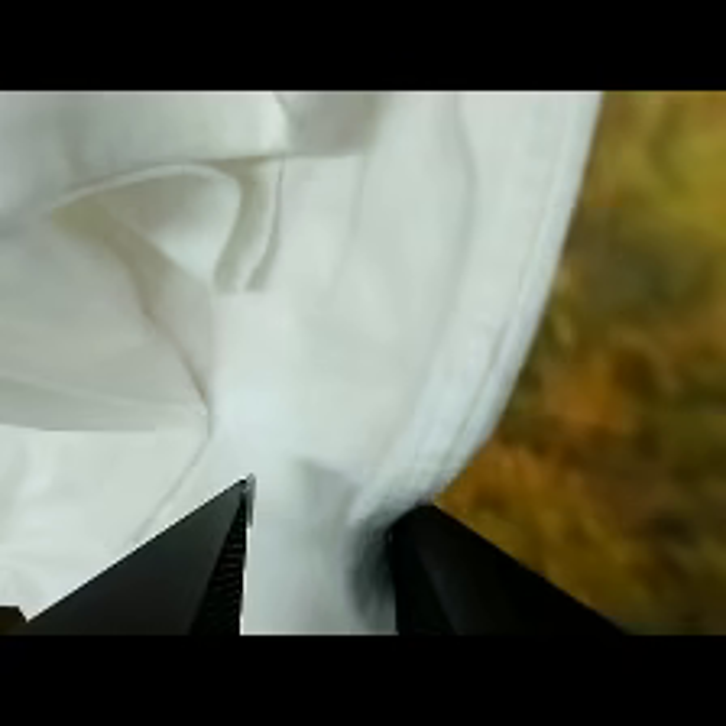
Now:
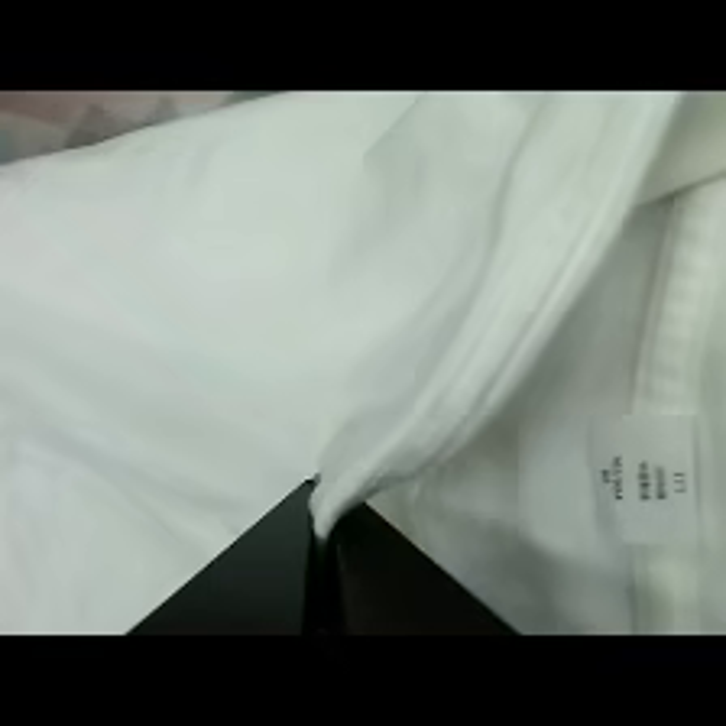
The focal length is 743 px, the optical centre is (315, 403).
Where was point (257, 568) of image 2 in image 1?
on the gripper
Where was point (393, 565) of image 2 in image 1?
on the gripper
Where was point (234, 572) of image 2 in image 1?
on the gripper
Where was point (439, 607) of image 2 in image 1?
on the gripper
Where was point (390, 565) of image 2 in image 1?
on the gripper
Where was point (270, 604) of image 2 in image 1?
on the gripper
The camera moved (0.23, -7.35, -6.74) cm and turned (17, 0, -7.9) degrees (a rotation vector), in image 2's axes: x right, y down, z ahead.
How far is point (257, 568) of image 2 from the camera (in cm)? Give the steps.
Match in image 1: it moves with the camera, so can't triangulate
Depth by eye: about 14.4 cm
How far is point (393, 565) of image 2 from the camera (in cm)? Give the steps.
Match in image 1: it moves with the camera, so can't triangulate
Depth by eye: about 14.7 cm
